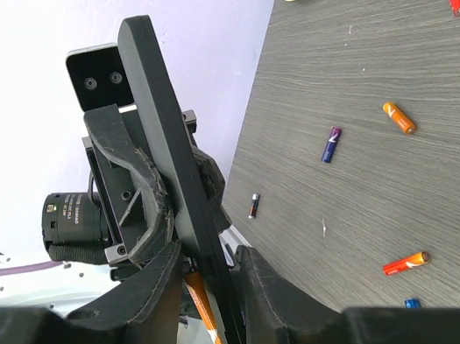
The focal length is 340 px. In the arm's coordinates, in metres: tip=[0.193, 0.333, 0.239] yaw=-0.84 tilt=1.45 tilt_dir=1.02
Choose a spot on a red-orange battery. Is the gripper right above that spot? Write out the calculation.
Red-orange battery: pixel (416, 260)
Where the gripper would land: right of the picture
Offset right in the picture ≈ -0.060 m
Offset up in the picture ≈ 0.029 m
Picture right, in the arm's axes = (cos(yaw), sin(yaw)) = (cos(-0.84), sin(-0.84)) = (0.667, -0.745)
Picture up, in the arm's axes = (-sin(yaw), cos(yaw)) = (0.745, 0.667)
Move = offset right * picture right + offset up * picture up = -0.060 * (0.667, -0.745) + 0.029 * (0.745, 0.667) = (-0.018, 0.064) m
New position = tip + move = (0.193, 0.333) + (-0.018, 0.064) = (0.175, 0.397) m
Distance to move = sqrt((-0.018)^2 + 0.064^2) = 0.066 m
Lined up (within 0.02 m)? 0.066 >= 0.02, so no
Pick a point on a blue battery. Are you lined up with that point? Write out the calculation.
Blue battery: pixel (335, 131)
Where the gripper would land: right of the picture
Offset right in the picture ≈ -0.126 m
Offset up in the picture ≈ 0.199 m
Picture right, in the arm's axes = (cos(yaw), sin(yaw)) = (cos(-0.84), sin(-0.84)) = (0.667, -0.745)
Picture up, in the arm's axes = (-sin(yaw), cos(yaw)) = (0.745, 0.667)
Move = offset right * picture right + offset up * picture up = -0.126 * (0.667, -0.745) + 0.199 * (0.745, 0.667) = (0.064, 0.227) m
New position = tip + move = (0.193, 0.333) + (0.064, 0.227) = (0.257, 0.560) m
Distance to move = sqrt(0.064^2 + 0.227^2) = 0.236 m
Lined up (within 0.02 m)? 0.236 >= 0.02, so no
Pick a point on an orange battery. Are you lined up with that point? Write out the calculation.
Orange battery: pixel (397, 115)
Where the gripper would land: right of the picture
Offset right in the picture ≈ -0.044 m
Offset up in the picture ≈ 0.165 m
Picture right, in the arm's axes = (cos(yaw), sin(yaw)) = (cos(-0.84), sin(-0.84)) = (0.667, -0.745)
Picture up, in the arm's axes = (-sin(yaw), cos(yaw)) = (0.745, 0.667)
Move = offset right * picture right + offset up * picture up = -0.044 * (0.667, -0.745) + 0.165 * (0.745, 0.667) = (0.094, 0.143) m
New position = tip + move = (0.193, 0.333) + (0.094, 0.143) = (0.287, 0.476) m
Distance to move = sqrt(0.094^2 + 0.143^2) = 0.171 m
Lined up (within 0.02 m)? 0.171 >= 0.02, so no
